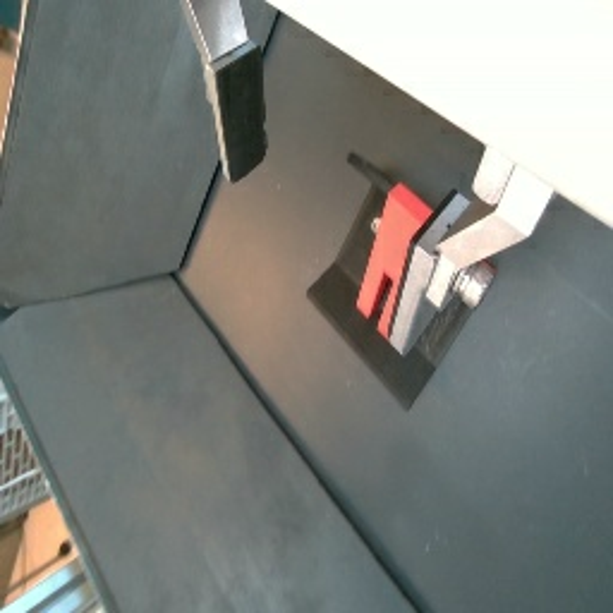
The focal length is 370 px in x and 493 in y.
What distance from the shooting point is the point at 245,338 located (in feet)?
1.43

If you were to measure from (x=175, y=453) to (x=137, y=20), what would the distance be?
0.34 meters

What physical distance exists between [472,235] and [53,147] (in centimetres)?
45.0

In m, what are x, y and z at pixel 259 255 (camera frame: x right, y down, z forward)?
(-0.044, -0.043, 0.418)

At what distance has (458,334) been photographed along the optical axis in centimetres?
31.4

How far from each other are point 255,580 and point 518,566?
0.23 m

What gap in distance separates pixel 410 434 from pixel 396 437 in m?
0.01

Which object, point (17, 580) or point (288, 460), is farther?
point (17, 580)

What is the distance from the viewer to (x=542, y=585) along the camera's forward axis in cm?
29.8

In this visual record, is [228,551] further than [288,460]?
No

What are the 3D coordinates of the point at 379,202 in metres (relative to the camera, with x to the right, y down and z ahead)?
(0.072, -0.071, 0.338)

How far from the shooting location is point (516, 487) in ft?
1.00

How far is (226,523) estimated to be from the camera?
372 mm

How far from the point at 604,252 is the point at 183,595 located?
0.41m

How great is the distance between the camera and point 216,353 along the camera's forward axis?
17.44 inches

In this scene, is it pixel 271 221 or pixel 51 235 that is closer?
pixel 271 221

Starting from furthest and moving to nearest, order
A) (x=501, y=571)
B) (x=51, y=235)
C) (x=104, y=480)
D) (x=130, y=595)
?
(x=51, y=235), (x=104, y=480), (x=130, y=595), (x=501, y=571)

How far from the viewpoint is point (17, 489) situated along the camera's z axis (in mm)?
978

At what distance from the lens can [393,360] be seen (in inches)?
12.74

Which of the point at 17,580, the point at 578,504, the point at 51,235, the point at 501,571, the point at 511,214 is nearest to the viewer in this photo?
the point at 511,214

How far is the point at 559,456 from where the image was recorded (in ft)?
0.94

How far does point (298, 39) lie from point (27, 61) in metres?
0.27

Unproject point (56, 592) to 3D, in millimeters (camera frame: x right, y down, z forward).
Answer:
(-248, 219, 378)
